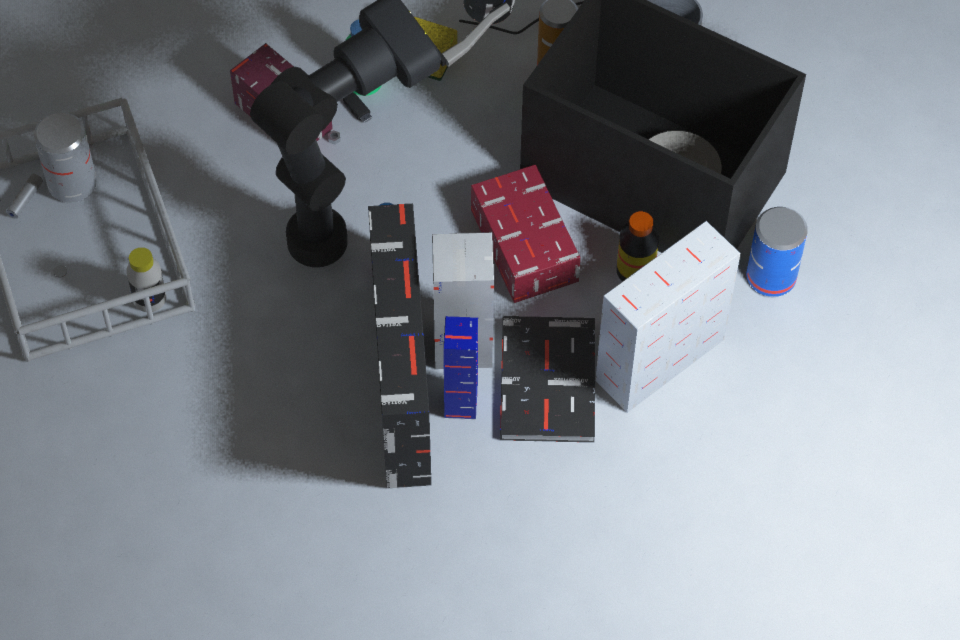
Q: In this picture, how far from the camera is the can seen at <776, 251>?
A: About 2.94 m
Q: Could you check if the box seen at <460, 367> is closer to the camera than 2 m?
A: No
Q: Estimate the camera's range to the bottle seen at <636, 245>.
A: About 2.97 m
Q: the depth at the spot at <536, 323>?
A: About 3.00 m
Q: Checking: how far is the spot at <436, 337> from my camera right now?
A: About 2.91 m
